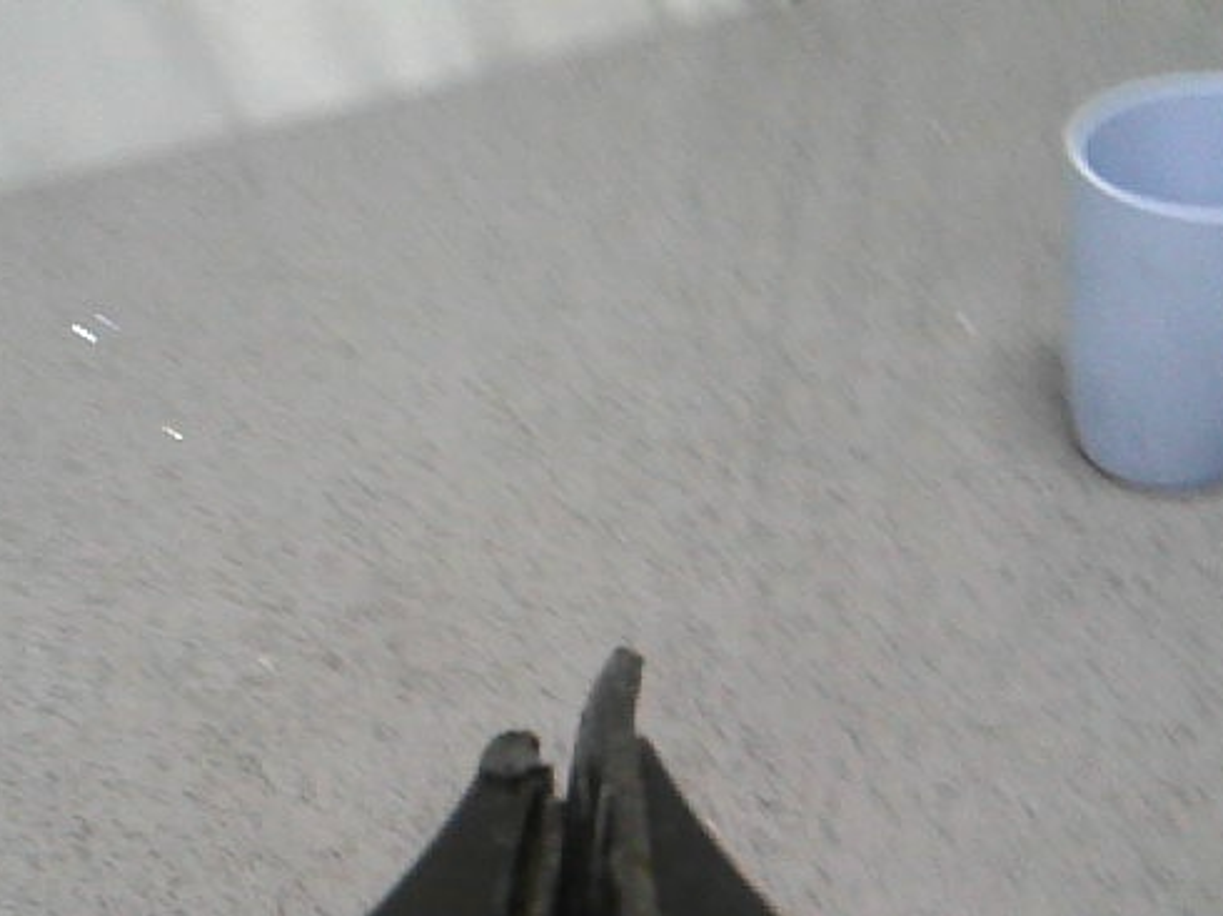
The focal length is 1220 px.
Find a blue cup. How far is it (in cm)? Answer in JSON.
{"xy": [1199, 273], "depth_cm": 33.0}
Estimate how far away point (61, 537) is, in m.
0.472
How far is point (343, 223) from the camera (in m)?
0.625
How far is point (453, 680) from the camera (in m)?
0.386
